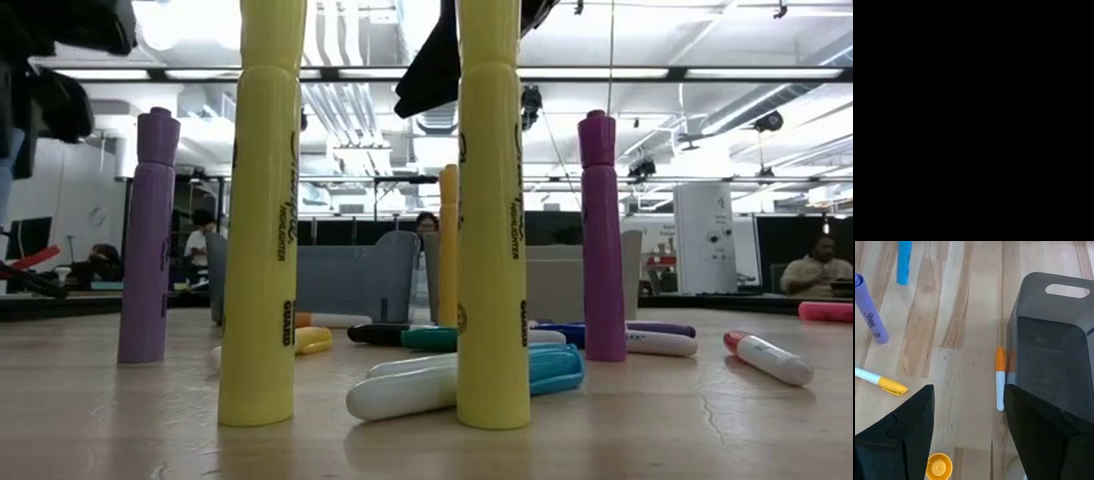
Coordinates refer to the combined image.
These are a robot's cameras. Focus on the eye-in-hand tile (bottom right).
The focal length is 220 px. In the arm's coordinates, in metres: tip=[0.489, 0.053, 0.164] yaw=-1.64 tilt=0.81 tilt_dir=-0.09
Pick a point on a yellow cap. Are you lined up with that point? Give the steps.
Yellow cap: pixel (937, 467)
Spot straight below the gripper: (960, 436)
Error right in the image ≈ -0.027 m
Error up in the image ≈ -0.034 m
Image right, in the arm's axes = (cos(yaw), sin(yaw)) = (cos(-1.64), sin(-1.64)) = (-0.069, -0.998)
Image up, in the arm's axes = (-sin(yaw), cos(yaw)) = (0.998, -0.069)
Move = error right · image right + error up · image up = -0.027 · (-0.069, -0.998) + (-0.034) · (0.998, -0.069) = (-0.032, 0.029) m
New position = tip + move = (0.489, 0.053) + (-0.032, 0.029) = (0.457, 0.082) m
Length of the move = √((-0.032)² + 0.029²) = 0.043 m
Lined up (within 0.02 m)? 0.043 ≥ 0.02, so no
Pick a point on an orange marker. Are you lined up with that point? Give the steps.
Orange marker: pixel (1000, 377)
Spot straight below the gripper: (960, 436)
Error right in the image ≈ 0.054 m
Error up in the image ≈ 0.073 m
Image right, in the arm's axes = (cos(yaw), sin(yaw)) = (cos(-1.64), sin(-1.64)) = (-0.069, -0.998)
Image up, in the arm's axes = (-sin(yaw), cos(yaw)) = (0.998, -0.069)
Move = error right · image right + error up · image up = 0.054 · (-0.069, -0.998) + 0.073 · (0.998, -0.069) = (0.069, -0.059) m
New position = tip + move = (0.489, 0.053) + (0.069, -0.059) = (0.558, -0.006) m
Length of the move = √(0.069² + (-0.059)²) = 0.091 m
Lined up (within 0.02 m)? 0.091 ≥ 0.02, so no
